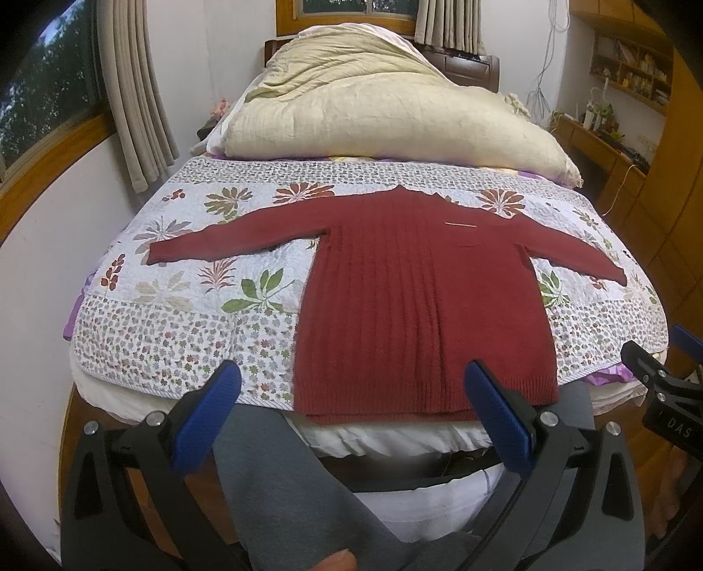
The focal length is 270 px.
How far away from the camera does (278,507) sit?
22.9 centimetres

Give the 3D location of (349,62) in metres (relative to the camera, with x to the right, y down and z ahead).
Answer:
(-0.009, -0.929, 0.815)

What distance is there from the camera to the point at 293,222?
58.5 centimetres

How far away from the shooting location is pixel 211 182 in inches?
28.29

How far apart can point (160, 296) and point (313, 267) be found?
0.31 m

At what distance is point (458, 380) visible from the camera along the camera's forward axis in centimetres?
37.5

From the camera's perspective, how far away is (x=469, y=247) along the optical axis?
1.834ft

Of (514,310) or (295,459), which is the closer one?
(295,459)

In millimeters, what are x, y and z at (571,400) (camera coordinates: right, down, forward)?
(380, 195, 320)

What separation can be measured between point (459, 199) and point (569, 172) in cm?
72.8

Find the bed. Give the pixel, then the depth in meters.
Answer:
[185,343], 0.389 meters

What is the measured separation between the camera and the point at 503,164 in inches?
34.30

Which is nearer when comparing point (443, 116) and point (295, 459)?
point (295, 459)

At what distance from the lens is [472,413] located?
0.37 m

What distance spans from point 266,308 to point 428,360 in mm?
273

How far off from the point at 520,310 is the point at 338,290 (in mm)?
347

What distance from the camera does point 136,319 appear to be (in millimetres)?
388

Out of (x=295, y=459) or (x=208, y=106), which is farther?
(x=208, y=106)

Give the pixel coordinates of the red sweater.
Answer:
[418,299]
